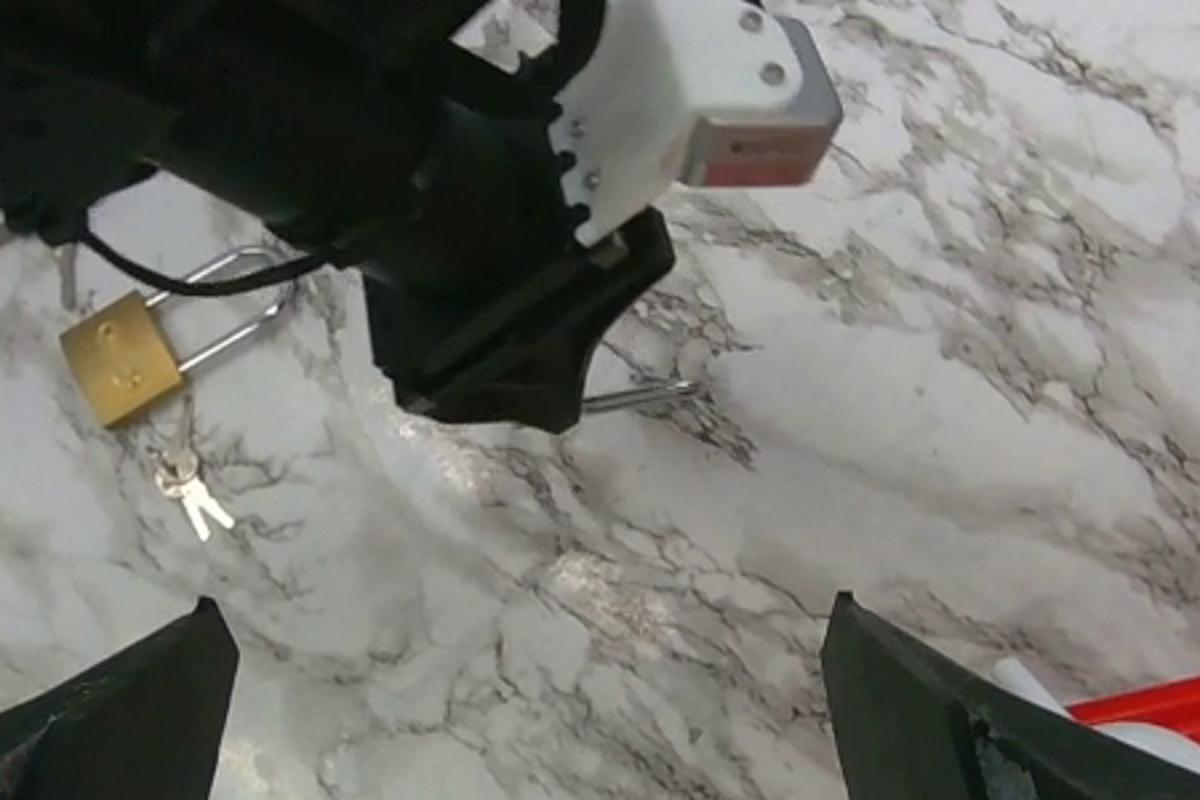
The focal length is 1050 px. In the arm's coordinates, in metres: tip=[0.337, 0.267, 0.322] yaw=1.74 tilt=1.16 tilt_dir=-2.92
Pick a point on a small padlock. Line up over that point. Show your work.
Small padlock: at (124, 366)
Going straight down, the gripper lands at: (630, 748)
Offset right in the picture ≈ -0.236 m
Offset up in the picture ≈ 0.177 m
Picture right, in the arm's axes = (cos(yaw), sin(yaw)) = (cos(1.74), sin(1.74)) = (-0.168, 0.986)
Picture up, in the arm's axes = (-sin(yaw), cos(yaw)) = (-0.986, -0.168)
Move = offset right × picture right + offset up × picture up = -0.236 × (-0.168, 0.986) + 0.177 × (-0.986, -0.168) = (-0.135, -0.262) m
New position = tip + move = (0.337, 0.267) + (-0.135, -0.262) = (0.202, 0.005) m
Distance to move = √((-0.135)² + (-0.262)²) = 0.295 m
Lined up to begin with (within 0.02 m)? 0.295 ≥ 0.02, so no
